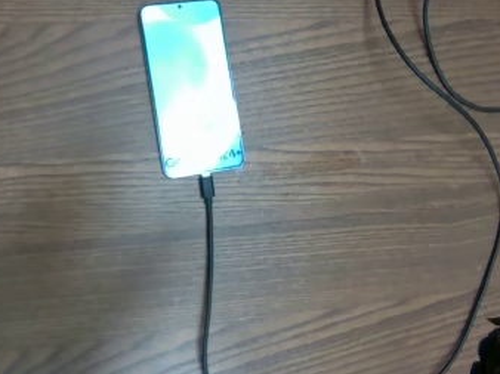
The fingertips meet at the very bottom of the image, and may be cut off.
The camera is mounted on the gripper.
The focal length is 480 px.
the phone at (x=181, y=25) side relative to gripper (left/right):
Left.
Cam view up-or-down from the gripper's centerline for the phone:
Up.
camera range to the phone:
43.7 centimetres.
